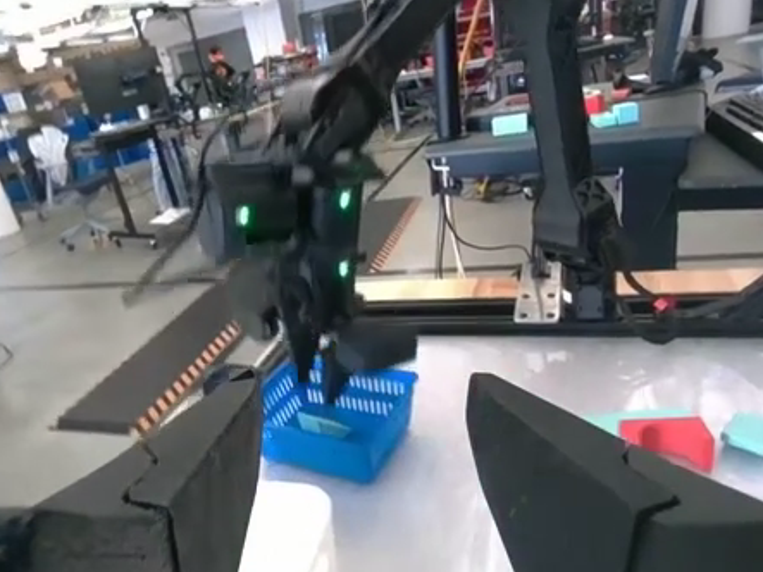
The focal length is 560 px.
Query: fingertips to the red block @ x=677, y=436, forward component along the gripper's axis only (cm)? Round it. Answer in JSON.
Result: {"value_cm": 28}
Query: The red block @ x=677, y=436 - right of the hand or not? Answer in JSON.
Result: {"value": true}
